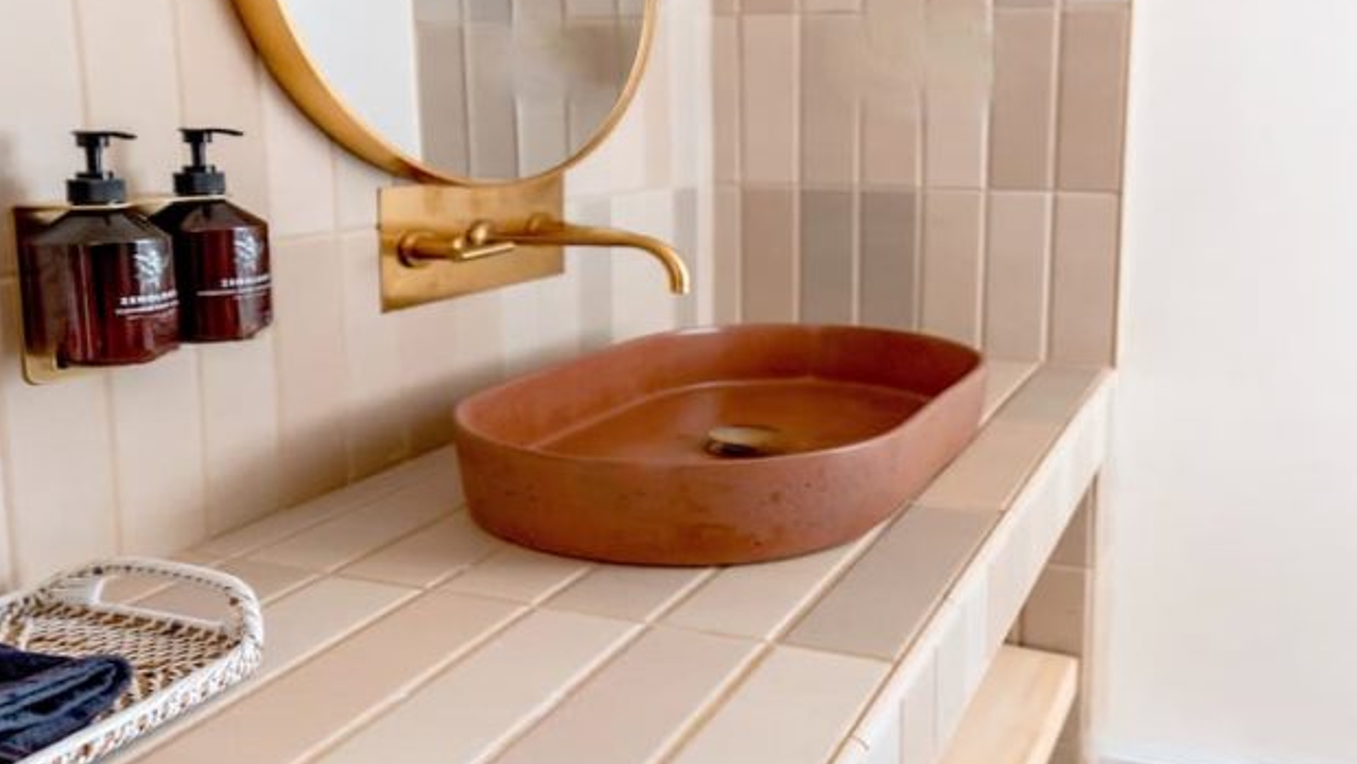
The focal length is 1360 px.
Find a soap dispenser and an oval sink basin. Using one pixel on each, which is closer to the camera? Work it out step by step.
Soap dispenser: at (101, 270), depth ≈ 96.6 cm
Oval sink basin: at (716, 441), depth ≈ 135.8 cm
Compare the depths: 96.6 < 135.8
Closer to the camera: soap dispenser
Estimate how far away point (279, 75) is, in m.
1.21
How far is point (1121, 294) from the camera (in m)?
1.80
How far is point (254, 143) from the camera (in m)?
1.19
